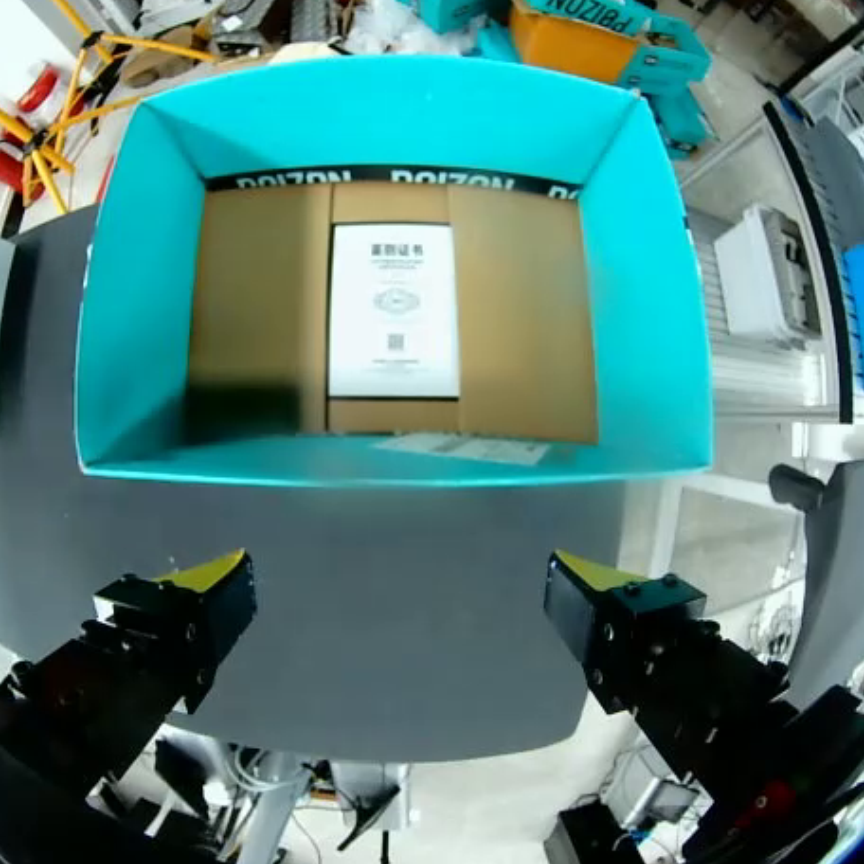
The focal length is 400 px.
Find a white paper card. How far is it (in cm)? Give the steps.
Pixel: (395, 349)
Edges: (330, 310), (455, 310)
Apparent size = 455 - 330 = 125 px
Actual size ~ 11.1 cm
Depth = focal length * actual size / apparent size = 400 * 11.1 / 125 = 35.5 cm
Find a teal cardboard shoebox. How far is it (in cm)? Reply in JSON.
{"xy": [518, 127], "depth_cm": 25.6}
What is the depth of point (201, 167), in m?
0.293
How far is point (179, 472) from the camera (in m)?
0.194
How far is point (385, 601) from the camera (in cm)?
35.1
